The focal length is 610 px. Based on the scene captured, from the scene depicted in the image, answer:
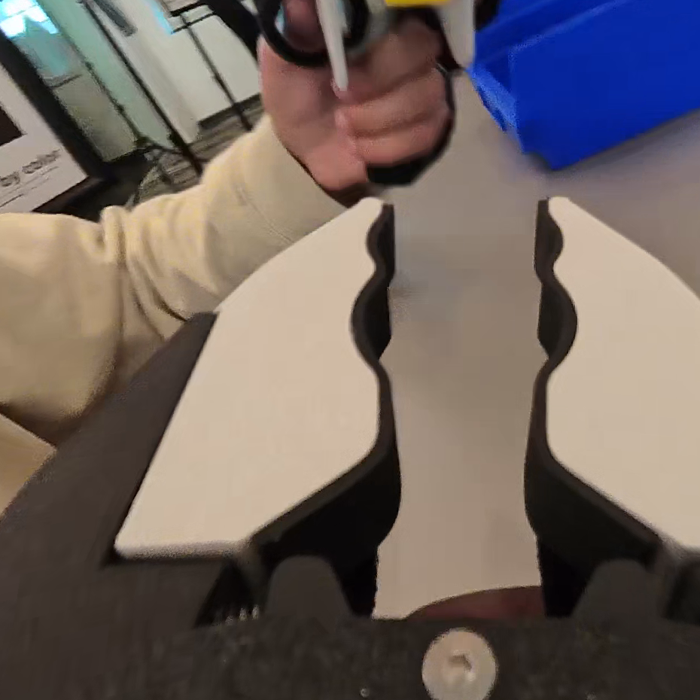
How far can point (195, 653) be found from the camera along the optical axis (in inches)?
2.30

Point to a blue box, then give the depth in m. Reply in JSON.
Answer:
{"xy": [684, 28], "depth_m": 0.352}

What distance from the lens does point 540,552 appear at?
0.231 meters

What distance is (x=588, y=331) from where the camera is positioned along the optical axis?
8.5cm

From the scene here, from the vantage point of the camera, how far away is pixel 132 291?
47.8 cm

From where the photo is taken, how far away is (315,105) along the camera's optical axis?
29.6 cm

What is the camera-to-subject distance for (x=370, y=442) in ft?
0.251

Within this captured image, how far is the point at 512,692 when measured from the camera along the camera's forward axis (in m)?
0.052

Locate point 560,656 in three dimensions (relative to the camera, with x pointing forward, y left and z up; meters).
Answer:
(0.052, -0.018, -0.025)

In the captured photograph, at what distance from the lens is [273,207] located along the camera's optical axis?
14.61 inches
